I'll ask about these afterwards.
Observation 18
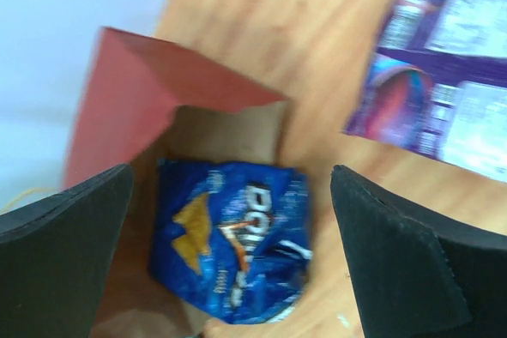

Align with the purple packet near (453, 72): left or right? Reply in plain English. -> To grasp the purple packet near (453, 72), the jaws have to slide right.
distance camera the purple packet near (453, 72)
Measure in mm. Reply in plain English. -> The purple packet near (453, 72) lies at roughly 223 mm from the camera.
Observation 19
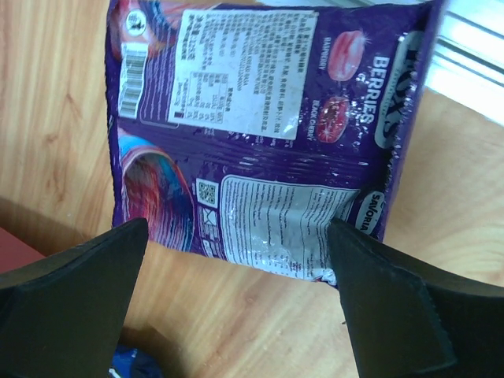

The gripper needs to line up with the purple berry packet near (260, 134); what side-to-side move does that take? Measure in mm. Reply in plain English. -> The lateral offset of the purple berry packet near (260, 134) from the gripper fingertips is 11 mm right.
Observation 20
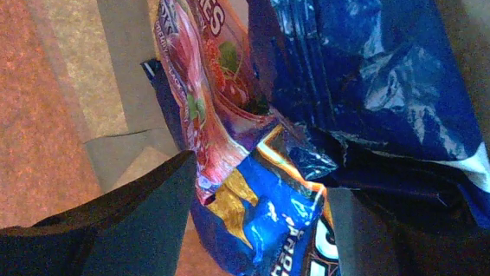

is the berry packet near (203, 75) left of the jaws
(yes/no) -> Yes
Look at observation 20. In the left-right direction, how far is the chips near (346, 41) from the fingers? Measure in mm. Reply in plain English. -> Taken left-right from the claw, the chips near (346, 41) are located 24 mm right.
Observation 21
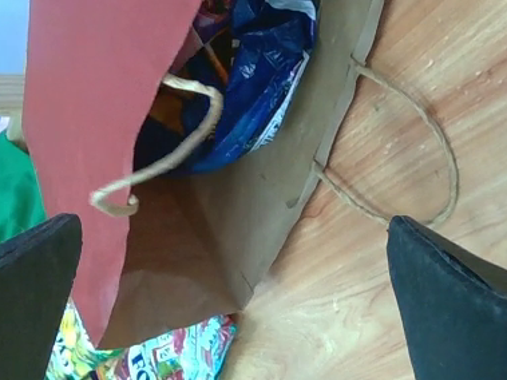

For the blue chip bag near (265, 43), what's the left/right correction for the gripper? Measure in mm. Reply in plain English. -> To be in line with the blue chip bag near (265, 43), the fingertips should slide 13 mm right.
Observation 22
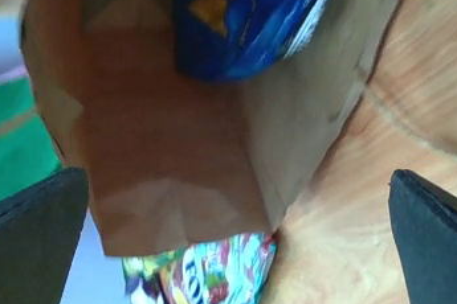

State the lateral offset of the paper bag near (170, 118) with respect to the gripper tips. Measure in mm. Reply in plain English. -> The lateral offset of the paper bag near (170, 118) from the gripper fingertips is 65 mm left.
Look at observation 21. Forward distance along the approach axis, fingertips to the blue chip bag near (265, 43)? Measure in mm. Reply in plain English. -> In the gripper's forward direction, the gap from the tips to the blue chip bag near (265, 43) measures 181 mm.
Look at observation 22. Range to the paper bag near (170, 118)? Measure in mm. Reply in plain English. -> The scene depth at the paper bag near (170, 118) is 418 mm.
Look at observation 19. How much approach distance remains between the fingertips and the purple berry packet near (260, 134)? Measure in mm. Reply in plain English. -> Ignoring sideways offset, the purple berry packet near (260, 134) is ahead of the fingertips along the tool axis by 15 mm.
